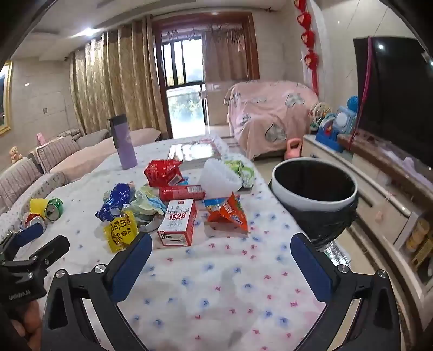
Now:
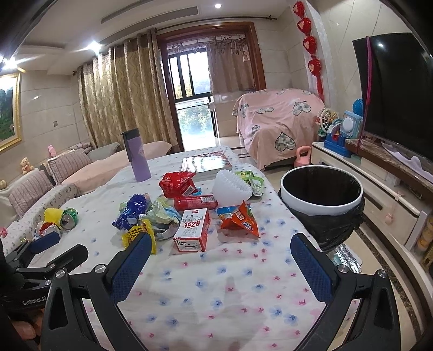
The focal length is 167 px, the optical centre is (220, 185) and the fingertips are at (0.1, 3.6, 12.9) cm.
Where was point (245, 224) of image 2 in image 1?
[234, 217]
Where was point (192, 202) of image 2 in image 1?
[178, 192]
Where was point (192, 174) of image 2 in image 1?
[178, 162]
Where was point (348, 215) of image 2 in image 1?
[341, 212]
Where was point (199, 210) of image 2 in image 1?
[185, 201]
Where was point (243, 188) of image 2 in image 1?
[233, 179]
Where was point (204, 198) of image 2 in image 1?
[191, 188]
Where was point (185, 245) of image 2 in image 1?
[170, 239]
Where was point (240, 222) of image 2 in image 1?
[228, 215]
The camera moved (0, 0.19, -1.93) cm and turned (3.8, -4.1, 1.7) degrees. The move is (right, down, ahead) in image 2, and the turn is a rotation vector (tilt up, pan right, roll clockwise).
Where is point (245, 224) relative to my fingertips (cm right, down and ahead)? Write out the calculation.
Match in image 1: (234, 217)
Lens distortion: small
Corrected for the turn = (234, 217) rotated by (-3.8, 4.1, -1.7) degrees = (248, 228)
Shift in y = 228 - 224 = 4 px, too small to triangulate
Depth by eye: about 27.2 cm
Right of the camera: about 4.3 cm
Down from the camera: about 6.5 cm
From the fingertips = (right, down, depth) - fingertips = (4.3, 6.5, 27.2) - (0.1, 3.6, 12.9) = (4.2, 2.9, 14.3) cm
Between the fingers? no
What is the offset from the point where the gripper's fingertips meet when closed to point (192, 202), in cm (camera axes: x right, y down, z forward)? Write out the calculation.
Match in image 1: (178, 192)
Lens distortion: small
Corrected for the turn = (178, 192) rotated by (-3.8, 4.1, -1.7) degrees = (191, 204)
Shift in y = 204 - 202 = 2 px, too small to triangulate
Depth by eye: about 32.8 cm
Right of the camera = (x - centre x) * depth / focal length = (192 - 220) * 32.8 / 167 = -5.5 cm
Down from the camera = (y - centre y) * depth / focal length = (202 - 185) * 32.8 / 167 = 3.3 cm
From the fingertips = (right, down, depth) - fingertips = (-5.5, 3.3, 32.8) - (0.1, 3.6, 12.9) = (-5.6, -0.3, 19.9) cm
Between the fingers? no
